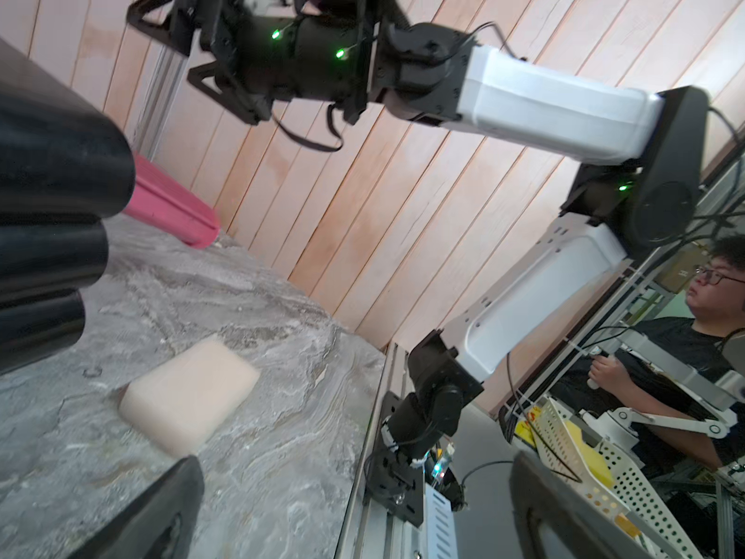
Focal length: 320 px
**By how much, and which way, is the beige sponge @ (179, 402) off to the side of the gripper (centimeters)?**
Left by 14.4 centimeters

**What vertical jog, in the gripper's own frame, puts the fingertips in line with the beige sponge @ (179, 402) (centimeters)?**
Down by 10.8 centimeters

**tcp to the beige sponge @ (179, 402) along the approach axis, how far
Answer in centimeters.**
13.1 centimeters

